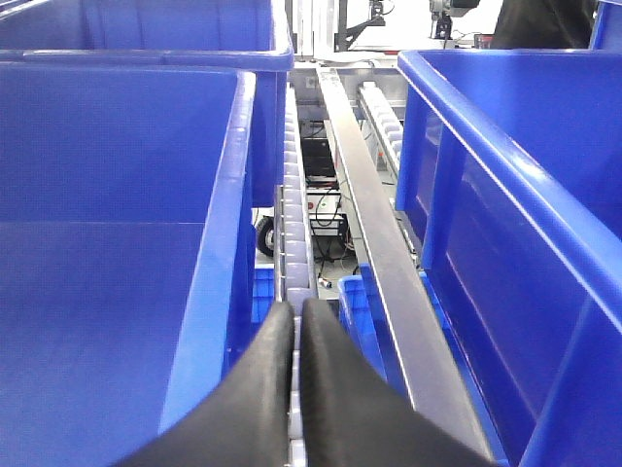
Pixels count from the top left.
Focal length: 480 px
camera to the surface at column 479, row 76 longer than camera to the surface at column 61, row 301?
yes
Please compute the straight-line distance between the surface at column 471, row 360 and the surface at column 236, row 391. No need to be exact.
My estimate is 30 centimeters.
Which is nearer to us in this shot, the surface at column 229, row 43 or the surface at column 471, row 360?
The surface at column 471, row 360 is the nearer one.
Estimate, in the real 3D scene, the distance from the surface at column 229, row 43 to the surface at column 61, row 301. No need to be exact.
Estimated: 62 centimeters.
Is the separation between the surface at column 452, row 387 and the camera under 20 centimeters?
no
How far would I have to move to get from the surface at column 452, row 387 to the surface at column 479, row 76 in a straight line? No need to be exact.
It's about 30 centimeters.
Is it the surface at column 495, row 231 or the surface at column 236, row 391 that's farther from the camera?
The surface at column 495, row 231 is further.
